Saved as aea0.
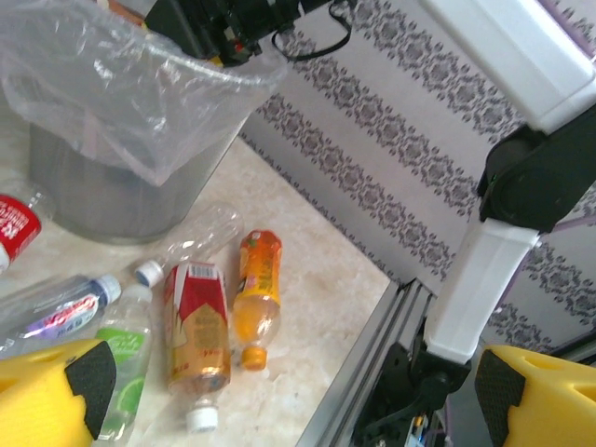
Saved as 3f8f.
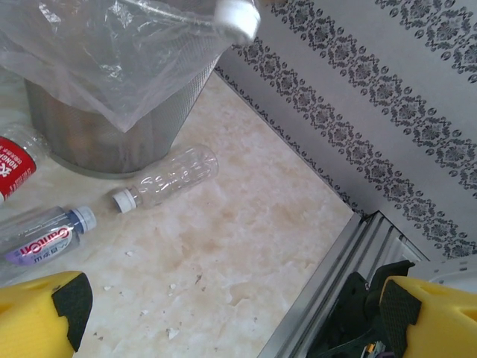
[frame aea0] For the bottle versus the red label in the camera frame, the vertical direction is down.
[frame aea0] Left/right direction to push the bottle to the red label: left.
